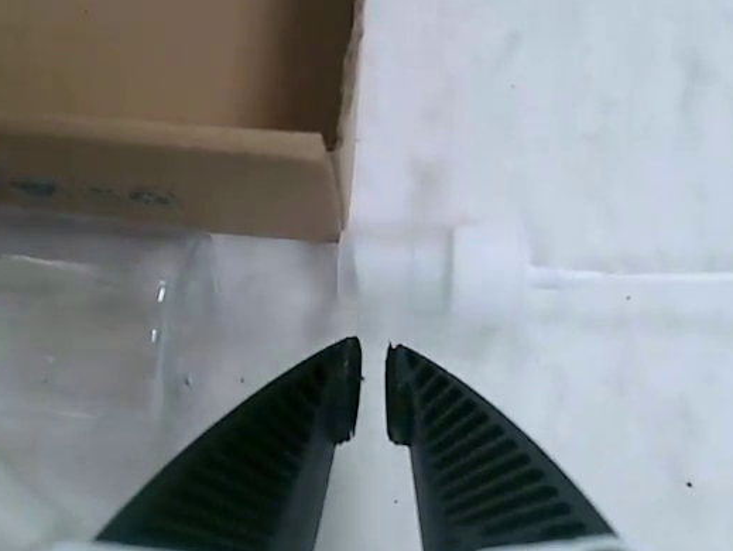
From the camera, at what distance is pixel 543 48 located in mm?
179

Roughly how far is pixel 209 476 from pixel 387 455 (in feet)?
0.210

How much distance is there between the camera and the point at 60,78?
17.6cm

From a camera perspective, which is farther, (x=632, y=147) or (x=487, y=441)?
(x=632, y=147)

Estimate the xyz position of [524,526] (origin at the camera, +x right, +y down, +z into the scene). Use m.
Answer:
(0.022, 0.034, 0.085)

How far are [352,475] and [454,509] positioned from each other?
6.5cm

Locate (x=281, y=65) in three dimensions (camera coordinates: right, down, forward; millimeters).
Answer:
(-22, -56, 174)

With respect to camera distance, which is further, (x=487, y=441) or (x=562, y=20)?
(x=562, y=20)

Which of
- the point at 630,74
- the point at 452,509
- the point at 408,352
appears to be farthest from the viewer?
the point at 630,74

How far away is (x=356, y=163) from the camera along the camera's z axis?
172mm

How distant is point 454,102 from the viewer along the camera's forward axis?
17.6 cm

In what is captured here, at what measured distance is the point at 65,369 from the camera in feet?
0.522

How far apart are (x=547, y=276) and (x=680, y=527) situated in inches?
2.68

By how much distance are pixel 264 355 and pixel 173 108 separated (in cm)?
7.0

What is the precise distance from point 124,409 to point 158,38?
0.098 metres

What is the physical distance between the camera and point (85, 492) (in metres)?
0.151

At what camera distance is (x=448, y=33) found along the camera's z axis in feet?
0.594

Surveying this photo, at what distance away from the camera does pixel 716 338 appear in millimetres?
158

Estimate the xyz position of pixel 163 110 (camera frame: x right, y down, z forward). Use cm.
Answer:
(-5.3, -4.3, 17.3)

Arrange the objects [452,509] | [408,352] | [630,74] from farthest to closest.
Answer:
1. [630,74]
2. [408,352]
3. [452,509]

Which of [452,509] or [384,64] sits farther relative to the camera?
[384,64]

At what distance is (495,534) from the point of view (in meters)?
0.085

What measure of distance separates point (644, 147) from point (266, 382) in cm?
11.8
